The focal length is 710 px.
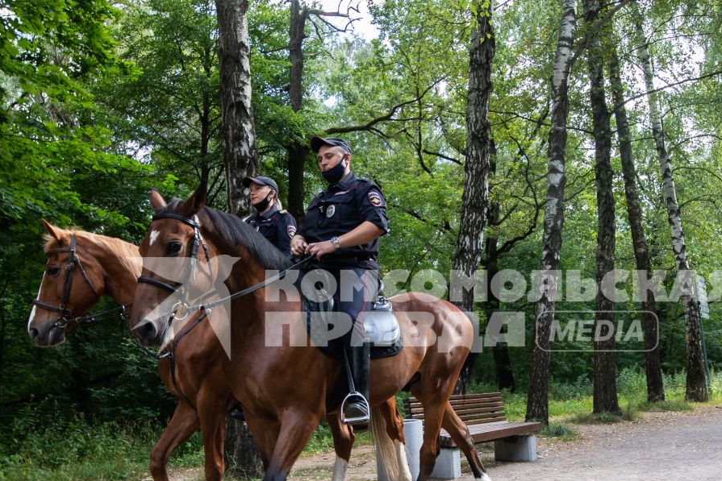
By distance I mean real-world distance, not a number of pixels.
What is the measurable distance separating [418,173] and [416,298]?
1696 centimetres

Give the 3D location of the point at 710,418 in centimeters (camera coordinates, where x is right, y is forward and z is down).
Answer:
(821, 1568, 418)

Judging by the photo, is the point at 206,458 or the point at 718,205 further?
the point at 718,205

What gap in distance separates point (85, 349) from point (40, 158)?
677 cm

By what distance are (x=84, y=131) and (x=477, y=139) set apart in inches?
281

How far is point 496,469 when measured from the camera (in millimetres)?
10146

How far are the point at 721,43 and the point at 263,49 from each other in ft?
40.7

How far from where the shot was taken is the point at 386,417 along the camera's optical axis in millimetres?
7631

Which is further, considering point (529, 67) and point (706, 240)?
point (706, 240)

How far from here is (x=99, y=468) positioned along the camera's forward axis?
11467 millimetres

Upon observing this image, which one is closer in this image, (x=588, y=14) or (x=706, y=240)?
(x=588, y=14)

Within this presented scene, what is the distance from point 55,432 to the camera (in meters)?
14.8

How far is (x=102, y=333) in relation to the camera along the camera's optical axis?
1808 cm

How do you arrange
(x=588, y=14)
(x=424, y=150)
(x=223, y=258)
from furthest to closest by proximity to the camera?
(x=424, y=150) → (x=588, y=14) → (x=223, y=258)

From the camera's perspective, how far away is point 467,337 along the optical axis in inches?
297

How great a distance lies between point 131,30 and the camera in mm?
21292

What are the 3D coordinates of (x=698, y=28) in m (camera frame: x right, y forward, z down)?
(7.72, 16.10, -4.79)

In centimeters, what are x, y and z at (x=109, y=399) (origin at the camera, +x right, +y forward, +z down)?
(-591, 1736, 385)

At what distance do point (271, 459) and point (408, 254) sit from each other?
20.1m

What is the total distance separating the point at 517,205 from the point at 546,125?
7054mm

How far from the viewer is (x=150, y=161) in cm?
1984

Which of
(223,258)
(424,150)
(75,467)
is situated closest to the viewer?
(223,258)

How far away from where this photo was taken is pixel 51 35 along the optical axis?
12.3 metres
